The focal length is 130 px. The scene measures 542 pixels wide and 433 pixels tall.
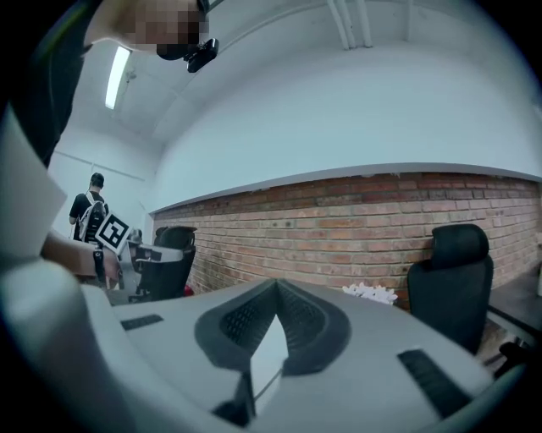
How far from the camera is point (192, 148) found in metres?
1.370

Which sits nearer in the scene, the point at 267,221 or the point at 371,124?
the point at 371,124

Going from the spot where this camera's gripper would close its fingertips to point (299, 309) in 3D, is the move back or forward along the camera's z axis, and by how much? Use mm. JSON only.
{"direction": "back", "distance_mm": 32}

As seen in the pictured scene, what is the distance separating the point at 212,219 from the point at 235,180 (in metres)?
0.475

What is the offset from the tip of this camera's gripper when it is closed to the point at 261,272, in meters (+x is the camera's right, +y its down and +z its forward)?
(-0.062, 0.322, 0.659)

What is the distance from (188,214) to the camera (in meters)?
1.346

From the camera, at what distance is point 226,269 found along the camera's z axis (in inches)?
35.70

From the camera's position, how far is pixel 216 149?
3.419ft

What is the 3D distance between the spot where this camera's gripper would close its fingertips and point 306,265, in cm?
61.6

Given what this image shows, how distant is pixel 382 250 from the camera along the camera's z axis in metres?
0.483

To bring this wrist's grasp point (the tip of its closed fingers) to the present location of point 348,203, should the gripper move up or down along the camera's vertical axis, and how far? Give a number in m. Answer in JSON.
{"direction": "up", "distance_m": 0.105}

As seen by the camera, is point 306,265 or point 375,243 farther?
point 306,265

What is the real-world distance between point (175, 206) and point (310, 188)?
1677mm

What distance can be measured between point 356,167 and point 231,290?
25.08 inches

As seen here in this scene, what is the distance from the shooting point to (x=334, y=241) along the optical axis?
0.602m

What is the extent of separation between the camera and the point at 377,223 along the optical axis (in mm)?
516

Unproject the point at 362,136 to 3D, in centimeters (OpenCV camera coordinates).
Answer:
(42.7, -36.7, 48.0)

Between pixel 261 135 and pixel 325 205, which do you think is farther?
pixel 261 135

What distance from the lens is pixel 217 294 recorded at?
0.243 ft

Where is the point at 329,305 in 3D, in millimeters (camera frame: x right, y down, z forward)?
(33, 54, 62)

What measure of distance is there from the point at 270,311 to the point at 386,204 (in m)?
0.711

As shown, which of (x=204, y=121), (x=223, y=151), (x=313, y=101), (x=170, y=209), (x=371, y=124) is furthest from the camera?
(x=170, y=209)

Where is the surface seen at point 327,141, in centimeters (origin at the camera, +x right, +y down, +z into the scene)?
(27.5, -36.0, 56.1)

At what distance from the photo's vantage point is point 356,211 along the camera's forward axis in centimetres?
57.6

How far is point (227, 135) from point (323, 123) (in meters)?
0.817

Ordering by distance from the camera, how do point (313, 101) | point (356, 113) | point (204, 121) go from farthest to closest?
point (204, 121) > point (313, 101) > point (356, 113)

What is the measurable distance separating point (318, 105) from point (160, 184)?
2.711 m
